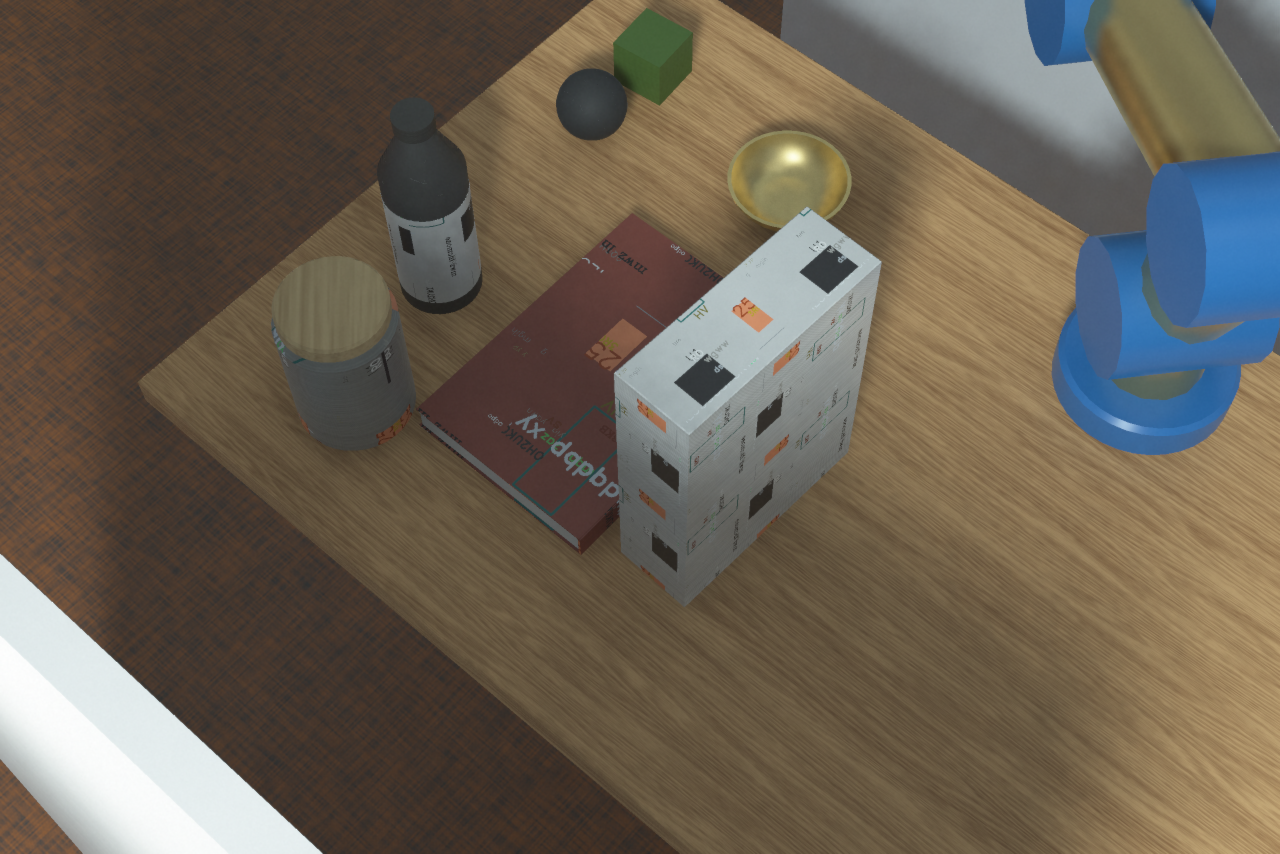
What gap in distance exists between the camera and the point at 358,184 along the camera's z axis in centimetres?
228.8

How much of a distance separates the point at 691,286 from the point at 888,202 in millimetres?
184

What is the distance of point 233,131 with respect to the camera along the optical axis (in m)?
2.333

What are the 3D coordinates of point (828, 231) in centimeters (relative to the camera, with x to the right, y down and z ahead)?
(11.7, -12.1, 113.6)

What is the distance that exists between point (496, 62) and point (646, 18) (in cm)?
93.8

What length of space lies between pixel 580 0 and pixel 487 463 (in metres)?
1.288

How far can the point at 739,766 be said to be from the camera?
47.52 inches

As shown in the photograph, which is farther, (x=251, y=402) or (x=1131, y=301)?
(x=251, y=402)

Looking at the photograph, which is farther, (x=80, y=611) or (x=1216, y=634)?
(x=80, y=611)

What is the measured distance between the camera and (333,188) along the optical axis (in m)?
2.285

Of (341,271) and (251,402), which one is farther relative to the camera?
(251,402)

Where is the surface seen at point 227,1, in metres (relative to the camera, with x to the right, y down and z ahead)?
(-0.549, -0.567, 2.447)

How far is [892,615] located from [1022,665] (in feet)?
0.305

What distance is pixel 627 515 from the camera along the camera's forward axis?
4.031 ft

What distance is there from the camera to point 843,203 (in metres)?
1.406

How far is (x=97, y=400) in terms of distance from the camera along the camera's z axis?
213.0cm

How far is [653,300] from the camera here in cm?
136.9

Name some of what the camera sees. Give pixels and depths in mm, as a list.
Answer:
- ball (591, 104): 1431 mm
- book (563, 381): 1333 mm
